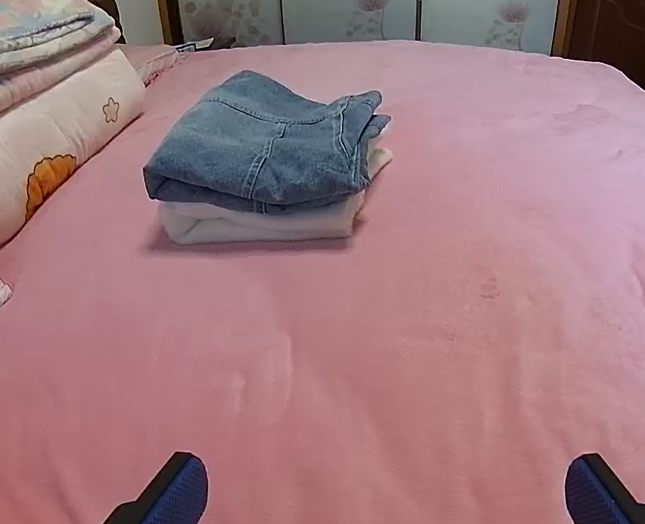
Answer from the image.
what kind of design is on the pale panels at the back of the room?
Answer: they have a flower design on them.
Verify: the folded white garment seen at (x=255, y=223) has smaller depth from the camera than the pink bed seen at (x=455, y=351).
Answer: No
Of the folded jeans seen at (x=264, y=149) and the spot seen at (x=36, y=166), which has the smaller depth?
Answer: The folded jeans are in front.
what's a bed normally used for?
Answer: it's normally used for sleeping or resting on.
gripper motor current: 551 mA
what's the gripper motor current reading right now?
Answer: 551 mA
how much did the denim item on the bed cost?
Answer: i can't tell its price from a photo.
